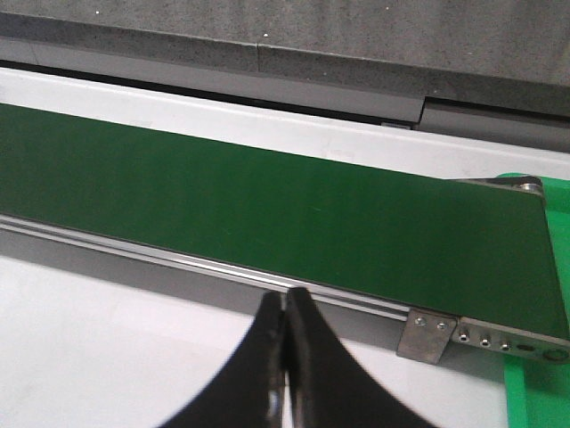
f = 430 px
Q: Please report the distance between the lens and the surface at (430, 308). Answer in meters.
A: 0.312 meters.
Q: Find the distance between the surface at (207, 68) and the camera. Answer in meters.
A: 0.575 meters.
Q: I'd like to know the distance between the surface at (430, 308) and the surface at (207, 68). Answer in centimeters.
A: 42.1 centimeters.
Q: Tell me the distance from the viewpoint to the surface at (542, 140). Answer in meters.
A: 0.520 meters.
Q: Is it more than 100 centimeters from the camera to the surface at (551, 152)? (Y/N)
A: N.
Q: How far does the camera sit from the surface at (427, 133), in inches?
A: 21.5 inches.
